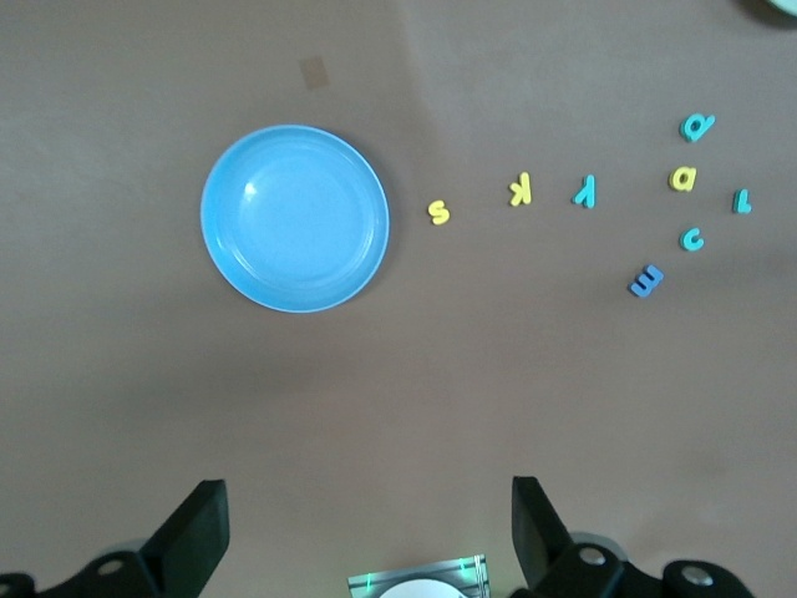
The blue plate at (294,204): offset from the fingertips, in the hand frame (inches)?

4.3 left, 5.4 up, 14.8 forward

